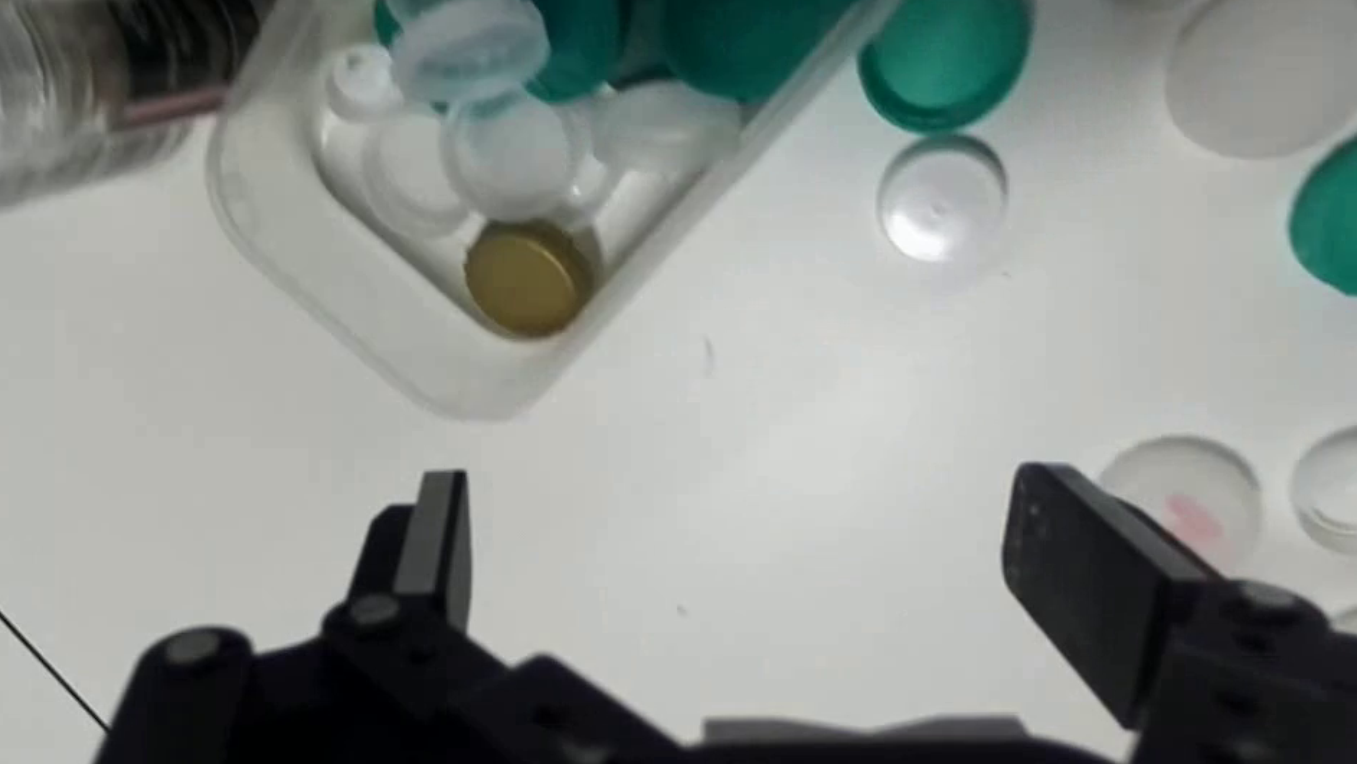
<question>How far is the white cap at (944, 201) from the translucent disc at (1272, 61)?</question>
<answer>75 mm</answer>
<question>What's the depth of the translucent disc in this frame?</question>
<answer>228 mm</answer>
<question>How much jaw opening does the white cap require?</question>
<answer>32 mm</answer>
